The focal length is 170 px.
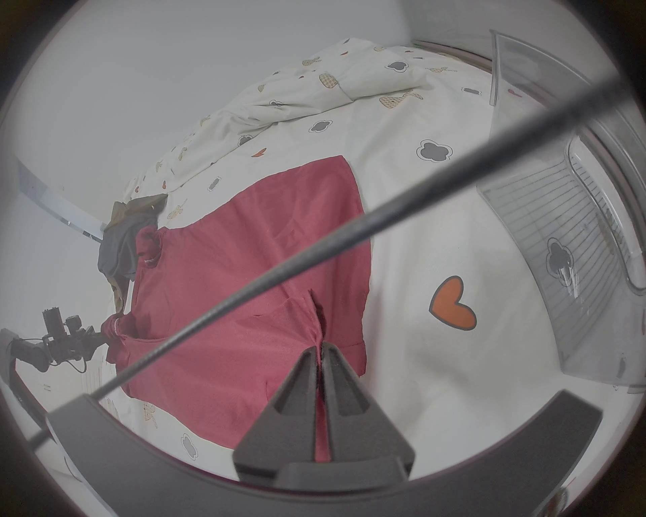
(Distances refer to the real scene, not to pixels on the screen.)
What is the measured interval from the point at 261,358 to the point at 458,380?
0.162 metres

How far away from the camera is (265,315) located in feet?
0.494

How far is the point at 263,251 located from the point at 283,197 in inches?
2.83

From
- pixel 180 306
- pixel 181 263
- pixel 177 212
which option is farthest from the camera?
pixel 177 212

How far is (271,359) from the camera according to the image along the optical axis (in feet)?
0.444

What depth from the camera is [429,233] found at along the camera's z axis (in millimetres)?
142

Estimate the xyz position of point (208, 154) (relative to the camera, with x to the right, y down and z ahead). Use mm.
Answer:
(-351, -321, 428)

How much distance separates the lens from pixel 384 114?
23.3 centimetres

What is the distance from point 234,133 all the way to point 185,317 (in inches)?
18.39

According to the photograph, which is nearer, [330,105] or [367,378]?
[367,378]

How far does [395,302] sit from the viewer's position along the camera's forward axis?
13.3cm

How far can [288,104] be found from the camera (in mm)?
305

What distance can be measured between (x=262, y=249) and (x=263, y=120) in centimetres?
37.9

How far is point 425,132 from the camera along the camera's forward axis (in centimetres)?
18.8

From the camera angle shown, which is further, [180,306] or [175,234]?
[175,234]

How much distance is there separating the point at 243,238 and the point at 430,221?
0.210m

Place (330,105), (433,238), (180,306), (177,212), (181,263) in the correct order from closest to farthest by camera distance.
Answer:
(433,238) < (180,306) < (181,263) < (330,105) < (177,212)

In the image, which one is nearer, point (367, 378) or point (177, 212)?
point (367, 378)

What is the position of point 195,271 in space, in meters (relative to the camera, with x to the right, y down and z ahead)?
(-0.191, 0.018, 0.226)

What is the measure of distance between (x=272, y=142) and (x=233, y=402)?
1.456 feet

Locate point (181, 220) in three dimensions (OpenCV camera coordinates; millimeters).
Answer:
(-366, -101, 371)

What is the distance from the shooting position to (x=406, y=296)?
13.1cm

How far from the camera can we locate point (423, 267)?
0.135 meters
